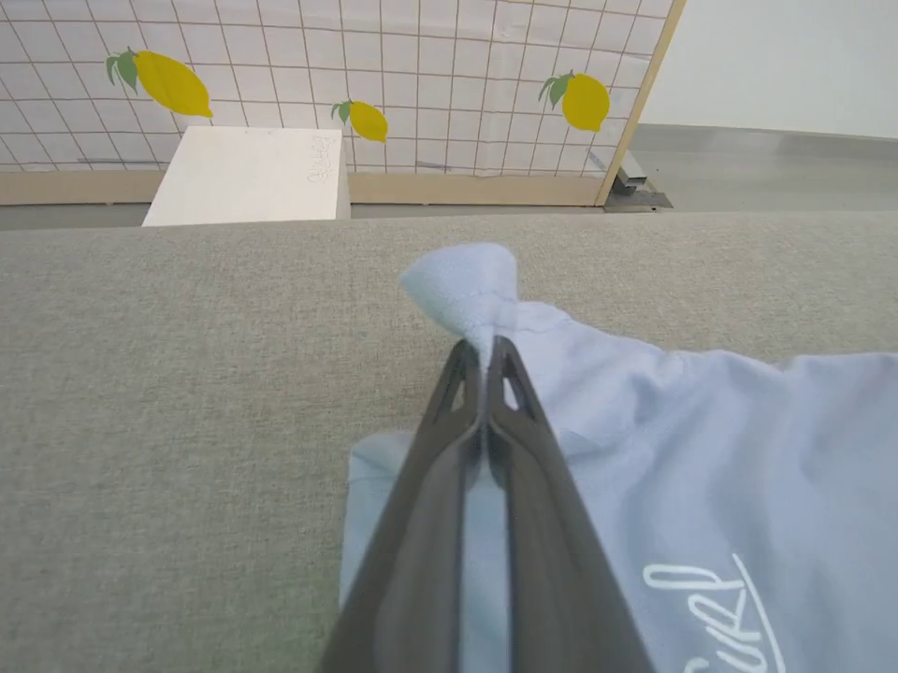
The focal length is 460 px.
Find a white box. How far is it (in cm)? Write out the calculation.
Location: (247, 174)
Edge pixels: (164, 176), (345, 169)
Span in pixels = √((345 − 164)² + (176 − 169)²) = 181 px
Real span ≈ 23.4 cm
Depth = focal length × real span ÷ span in pixels = 460 × 23.4 ÷ 181 = 59.5 cm
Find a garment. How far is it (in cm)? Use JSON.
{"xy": [825, 494], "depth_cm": 16.8}
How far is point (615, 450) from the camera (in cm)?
16.8
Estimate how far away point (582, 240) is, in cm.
26.5
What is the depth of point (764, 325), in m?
0.23
